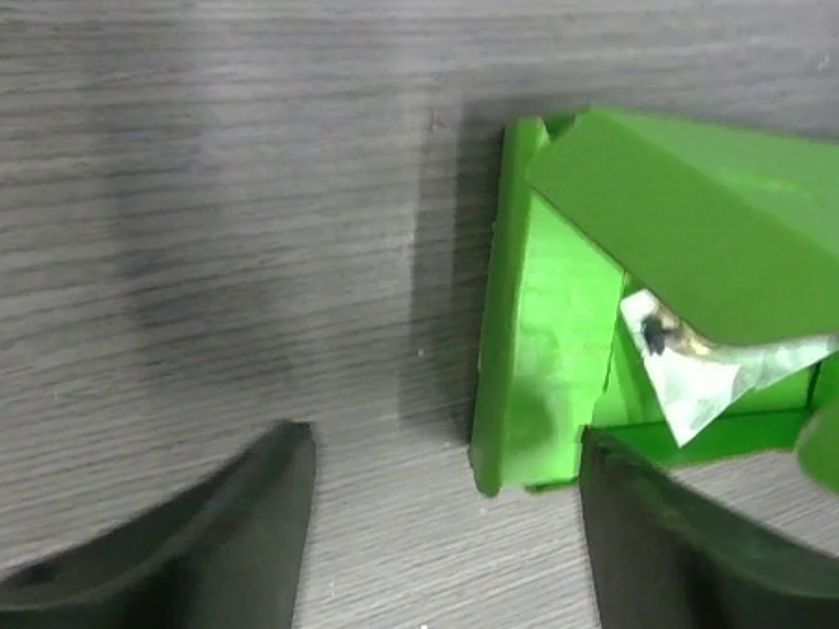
- left or right the small packet: right
- gripper advance to level with the small packet: 3.9 cm
